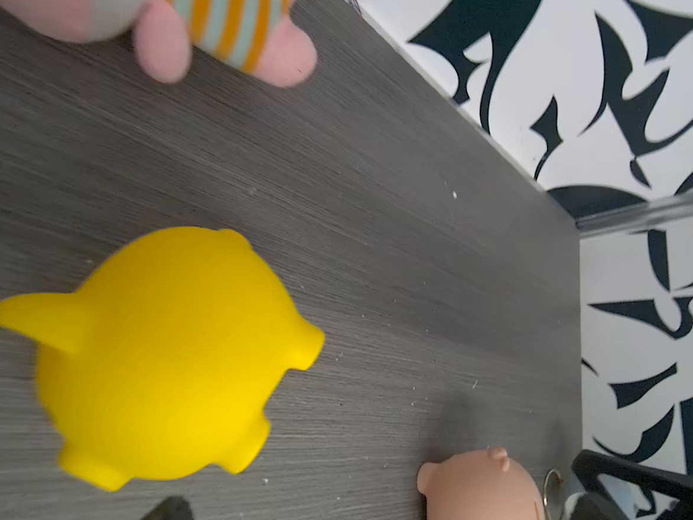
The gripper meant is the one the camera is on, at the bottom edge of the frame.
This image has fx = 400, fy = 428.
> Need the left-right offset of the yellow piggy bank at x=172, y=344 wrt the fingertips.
7.6 cm to the left
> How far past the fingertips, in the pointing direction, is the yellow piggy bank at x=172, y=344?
6.3 cm
